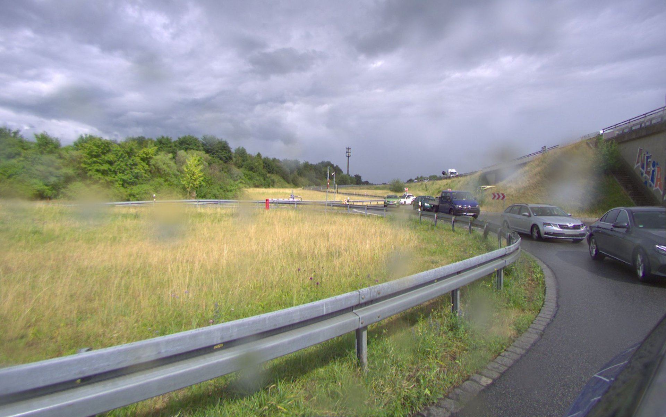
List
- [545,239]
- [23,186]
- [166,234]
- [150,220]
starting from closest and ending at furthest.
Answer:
[545,239], [166,234], [150,220], [23,186]

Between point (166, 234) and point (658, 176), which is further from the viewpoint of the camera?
point (658, 176)

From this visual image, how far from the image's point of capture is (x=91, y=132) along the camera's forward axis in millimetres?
53087

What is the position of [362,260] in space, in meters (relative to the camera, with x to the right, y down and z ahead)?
(0.83, 1.29, 8.31)

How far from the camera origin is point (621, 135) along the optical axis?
1144 inches

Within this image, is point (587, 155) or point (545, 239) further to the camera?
point (587, 155)

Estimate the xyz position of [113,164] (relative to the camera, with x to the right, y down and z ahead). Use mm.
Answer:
(-29604, -5265, 47366)

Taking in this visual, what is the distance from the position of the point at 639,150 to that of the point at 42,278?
3688 centimetres

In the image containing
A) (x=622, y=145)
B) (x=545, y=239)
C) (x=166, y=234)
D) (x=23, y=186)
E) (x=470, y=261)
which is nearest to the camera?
(x=470, y=261)

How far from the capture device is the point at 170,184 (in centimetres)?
4973

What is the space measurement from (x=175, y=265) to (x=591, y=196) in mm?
29419

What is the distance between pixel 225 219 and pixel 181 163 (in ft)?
100

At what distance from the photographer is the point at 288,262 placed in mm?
9246

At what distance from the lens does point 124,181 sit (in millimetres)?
47718

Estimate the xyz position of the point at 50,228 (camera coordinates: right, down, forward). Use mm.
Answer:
(-14483, 1174, 17936)

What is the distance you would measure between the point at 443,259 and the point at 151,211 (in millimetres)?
27193

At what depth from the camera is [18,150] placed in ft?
154

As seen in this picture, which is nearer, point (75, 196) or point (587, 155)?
point (587, 155)

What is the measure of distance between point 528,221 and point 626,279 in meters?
8.25

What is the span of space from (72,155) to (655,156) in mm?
63260

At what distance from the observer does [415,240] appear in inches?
529

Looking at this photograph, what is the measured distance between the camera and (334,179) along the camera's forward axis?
37458 millimetres

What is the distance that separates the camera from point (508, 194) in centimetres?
3310
